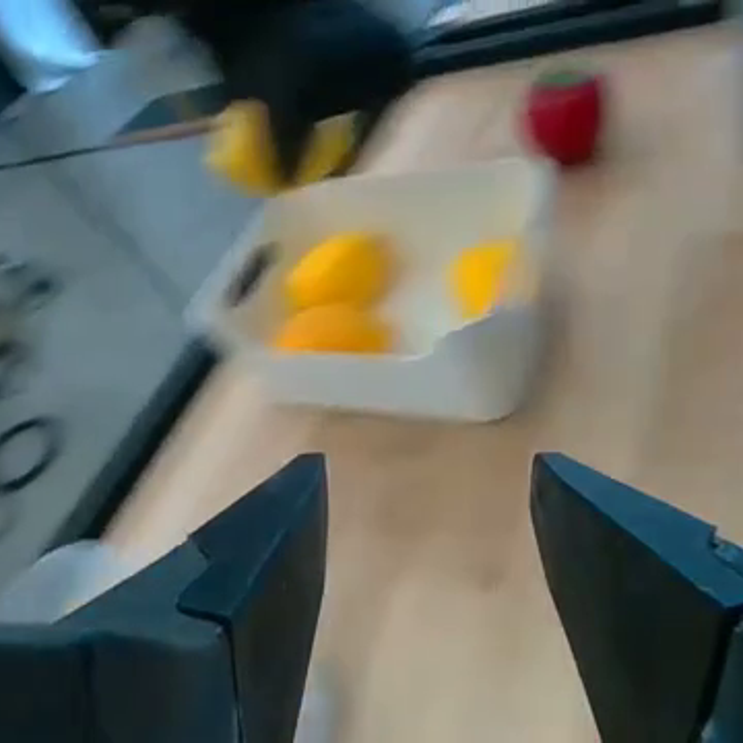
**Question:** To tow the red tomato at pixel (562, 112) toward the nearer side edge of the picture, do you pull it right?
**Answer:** Yes.

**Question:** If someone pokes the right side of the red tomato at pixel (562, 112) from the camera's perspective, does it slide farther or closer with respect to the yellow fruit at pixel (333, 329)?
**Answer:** Closer.

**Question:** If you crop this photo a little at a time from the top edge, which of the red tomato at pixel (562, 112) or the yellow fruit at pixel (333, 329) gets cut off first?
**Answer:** The red tomato.

